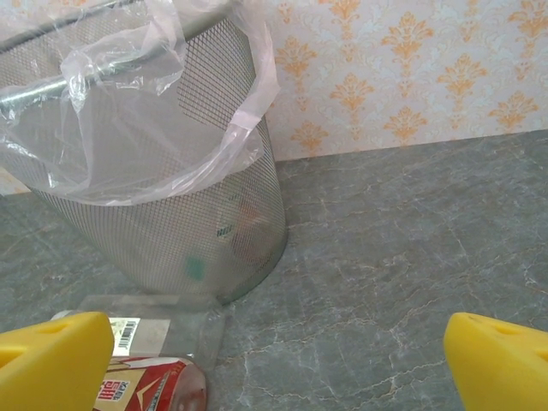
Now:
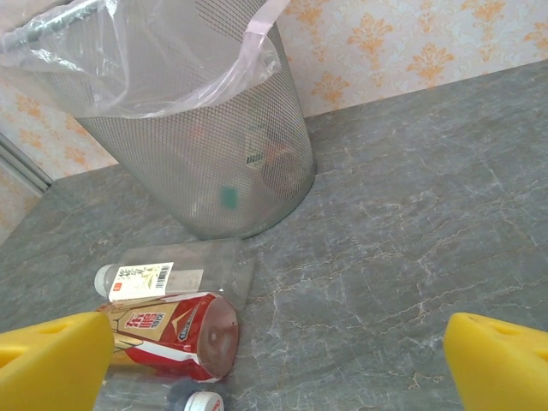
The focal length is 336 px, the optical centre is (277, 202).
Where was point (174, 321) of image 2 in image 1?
[139, 393]
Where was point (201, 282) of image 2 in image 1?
[170, 343]
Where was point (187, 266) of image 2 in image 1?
[154, 322]
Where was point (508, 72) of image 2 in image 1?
[473, 141]
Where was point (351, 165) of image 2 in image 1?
[327, 219]
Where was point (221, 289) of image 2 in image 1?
[191, 354]
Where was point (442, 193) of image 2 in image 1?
[413, 259]
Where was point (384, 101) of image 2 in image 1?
[360, 154]
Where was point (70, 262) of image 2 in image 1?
[16, 298]
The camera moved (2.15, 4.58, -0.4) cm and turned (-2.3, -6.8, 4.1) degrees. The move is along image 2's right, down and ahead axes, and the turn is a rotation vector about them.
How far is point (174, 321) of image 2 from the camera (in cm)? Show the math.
Same point in image 1: (139, 393)
Lens distortion: small
Without the rotation = (139, 393) rotated by (2.3, 6.8, -4.1) degrees = (198, 376)
Parallax in y = 376 - 321 = 55 px
Pixels from centre = 376 - 202 = 174 px
Depth = (focal length * move down - pixels from centre * move ahead) / parallax = (336 * 4.58 - 174 * (-0.4)) / 55 = (1538.88 - (-69.6)) / 55 = 1608.48 / 55 = 29.2 cm
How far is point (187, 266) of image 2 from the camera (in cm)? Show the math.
Same point in image 1: (154, 322)
Lens distortion: small
Without the rotation = (154, 322) rotated by (2.3, 6.8, -4.1) degrees = (207, 310)
Parallax in y = 310 - 266 = 44 px
Pixels from centre = 310 - 202 = 108 px
Depth = (focal length * move down - pixels from centre * move ahead) / parallax = (336 * 4.58 - 108 * (-0.4)) / 44 = (1538.88 - (-43.2)) / 44 = 1582.08 / 44 = 36.0 cm
